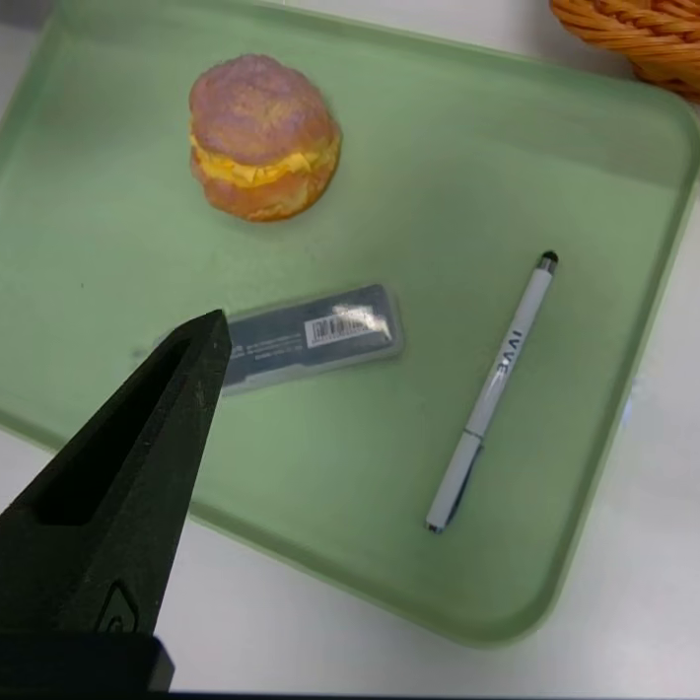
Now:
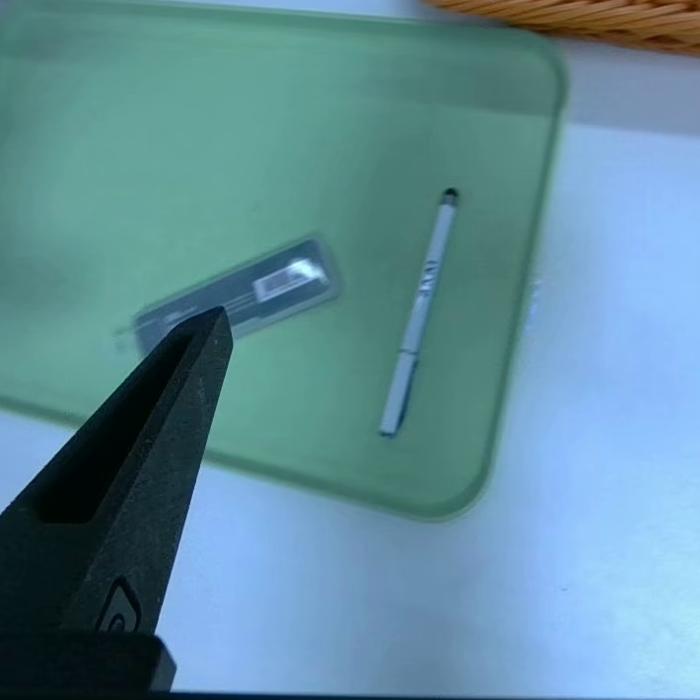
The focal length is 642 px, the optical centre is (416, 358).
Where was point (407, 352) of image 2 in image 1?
[474, 435]
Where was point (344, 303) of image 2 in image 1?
[405, 364]
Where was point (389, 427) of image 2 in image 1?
[438, 520]
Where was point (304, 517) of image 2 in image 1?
[319, 612]
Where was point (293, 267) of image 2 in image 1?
[352, 313]
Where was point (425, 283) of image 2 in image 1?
[506, 356]
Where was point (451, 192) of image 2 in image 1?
[550, 256]
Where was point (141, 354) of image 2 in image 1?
hidden
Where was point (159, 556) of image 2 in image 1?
on the gripper
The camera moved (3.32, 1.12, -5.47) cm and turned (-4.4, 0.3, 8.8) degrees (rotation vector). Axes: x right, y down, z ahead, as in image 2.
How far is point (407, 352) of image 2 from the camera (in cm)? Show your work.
Same point in image 1: (474, 435)
Lens distortion: small
With the camera's turn undone = (474, 435) rotated by (4.4, -0.3, -8.8) degrees = (478, 376)
Parallax in x = 478 - 407 = 71 px
Pixels from centre = 478 - 416 = 62 px
Depth = (focal length * move right - pixels from centre * move ahead) / parallax = (642 * 3.32 - 62 * (-5.47)) / 71 = (2131.44 - (-339.14)) / 71 = 2470.58 / 71 = 34.8 cm
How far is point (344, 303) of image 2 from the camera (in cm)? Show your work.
Same point in image 1: (405, 364)
Lens distortion: small
With the camera's turn undone = (405, 364) rotated by (4.4, -0.3, -8.8) degrees = (399, 317)
Parallax in x = 399 - 344 = 55 px
Pixels from centre = 399 - 416 = -17 px
Depth = (focal length * move right - pixels from centre * move ahead) / parallax = (642 * 3.32 - (-17) * (-5.47)) / 55 = (2131.44 - 92.99) / 55 = 2038.45 / 55 = 37.1 cm
